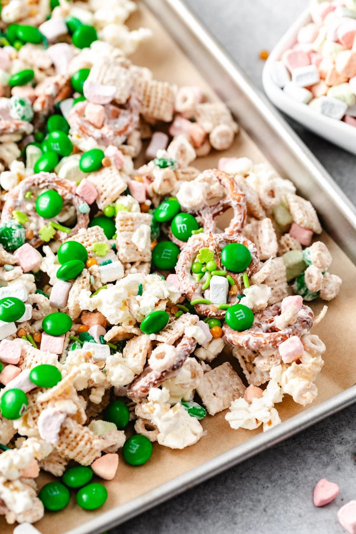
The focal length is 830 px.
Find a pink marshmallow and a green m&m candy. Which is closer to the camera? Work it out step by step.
Pink marshmallow: at (98, 92), depth ≈ 39.6 cm
Green m&m candy: at (45, 375), depth ≈ 33.0 cm
Depths: 33.0 < 39.6
Closer: green m&m candy
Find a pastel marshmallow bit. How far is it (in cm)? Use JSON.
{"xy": [331, 107], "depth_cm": 39.9}
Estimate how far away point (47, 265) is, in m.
0.371
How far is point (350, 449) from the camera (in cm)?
36.0
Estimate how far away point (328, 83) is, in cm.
40.3
